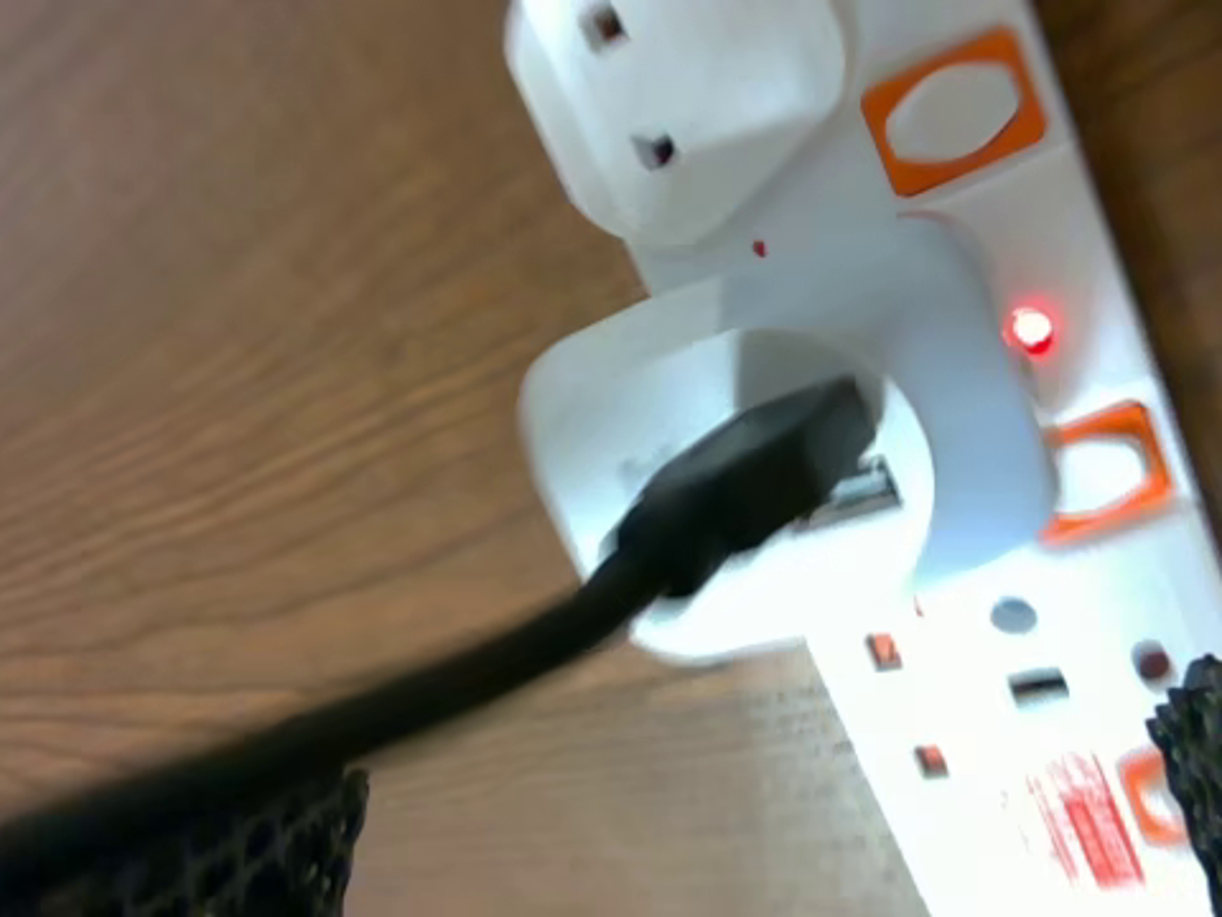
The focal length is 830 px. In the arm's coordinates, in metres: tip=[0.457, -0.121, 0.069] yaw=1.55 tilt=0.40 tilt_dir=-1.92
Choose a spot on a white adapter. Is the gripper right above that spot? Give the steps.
White adapter: pixel (678, 90)
Where the gripper would land: (866, 530)
Gap right in the picture ≈ -0.023 m
Gap up in the picture ≈ 0.076 m
Picture right, in the arm's axes = (cos(yaw), sin(yaw)) = (cos(1.55), sin(1.55)) = (0.021, 1.000)
Picture up, in the arm's axes = (-sin(yaw), cos(yaw)) = (-1.000, 0.021)
Move = gap right × picture right + gap up × picture up = -0.023 × (0.021, 1.000) + 0.076 × (-1.000, 0.021) = (-0.076, -0.021) m
Target = tip + move = (0.457, -0.121) + (-0.076, -0.021) = (0.381, -0.142) m
Length of the move = √((-0.076)² + (-0.021)²) = 0.079 m
Lined up (within 0.02 m)? 0.079 ≥ 0.02, so no
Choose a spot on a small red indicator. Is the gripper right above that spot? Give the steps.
Small red indicator: pixel (1042, 334)
Where the gripper would land: (866, 530)
Gap right in the picture ≈ 0.028 m
Gap up in the picture ≈ 0.044 m
Picture right, in the arm's axes = (cos(yaw), sin(yaw)) = (cos(1.55), sin(1.55)) = (0.021, 1.000)
Picture up, in the arm's axes = (-sin(yaw), cos(yaw)) = (-1.000, 0.021)
Move = gap right × picture right + gap up × picture up = 0.028 × (0.021, 1.000) + 0.044 × (-1.000, 0.021) = (-0.043, 0.029) m
Target = tip + move = (0.457, -0.121) + (-0.043, 0.029) = (0.414, -0.092) m
Length of the move = √((-0.043)² + 0.029²) = 0.052 m
Lined up (within 0.02 m)? 0.052 ≥ 0.02, so no
